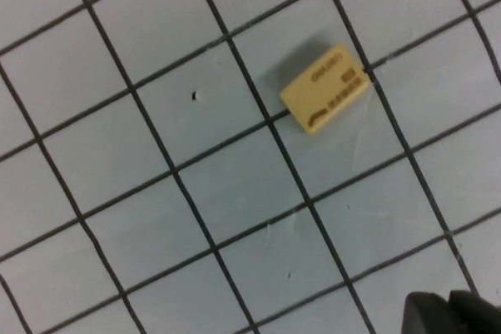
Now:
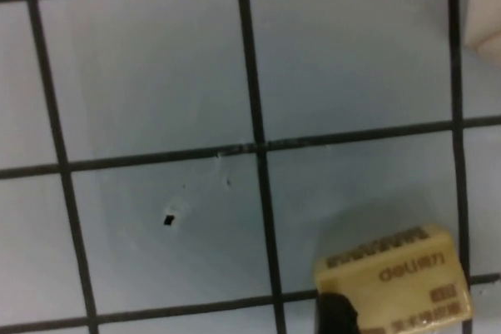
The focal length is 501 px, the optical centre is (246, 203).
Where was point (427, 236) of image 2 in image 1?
[331, 46]
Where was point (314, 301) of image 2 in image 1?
[289, 115]
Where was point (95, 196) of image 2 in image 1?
[151, 98]
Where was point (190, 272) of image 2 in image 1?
[215, 122]
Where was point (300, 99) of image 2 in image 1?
[239, 3]
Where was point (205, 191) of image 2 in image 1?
[207, 73]
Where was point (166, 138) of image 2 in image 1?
[177, 52]
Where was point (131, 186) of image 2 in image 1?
[168, 85]
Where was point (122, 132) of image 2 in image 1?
[153, 57]
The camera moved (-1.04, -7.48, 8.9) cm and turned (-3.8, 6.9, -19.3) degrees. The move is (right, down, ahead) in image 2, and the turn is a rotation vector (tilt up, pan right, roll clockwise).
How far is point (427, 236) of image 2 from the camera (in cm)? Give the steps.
Same point in image 1: (331, 46)
Lens distortion: small
Corrected for the turn = (331, 46) rotated by (3.8, -6.9, 19.3) degrees = (325, 40)
Parallax in y = 40 − 236 = -196 px
Pixels from centre = 40 − 203 = -163 px
Depth = (focal length × move down − pixels from centre × move ahead) ÷ parallax = (501 × (-7.48) − (-163) × 8.9) ÷ (-196) = (-3747.48 − (-1450.7)) ÷ (-196) = -2296.78 ÷ (-196) = 11.7 cm
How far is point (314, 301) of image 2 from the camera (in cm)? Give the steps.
Same point in image 1: (289, 115)
Lens distortion: small
Corrected for the turn = (289, 115) rotated by (3.8, -6.9, 19.3) degrees = (262, 91)
Parallax in y = 91 − 301 = -210 px
Pixels from centre = 91 − 203 = -112 px
Depth = (focal length × move down − pixels from centre × move ahead) ÷ parallax = (501 × (-7.48) − (-112) × 8.9) ÷ (-210) = (-3747.48 − (-996.8)) ÷ (-210) = -2750.68 ÷ (-210) = 13.1 cm
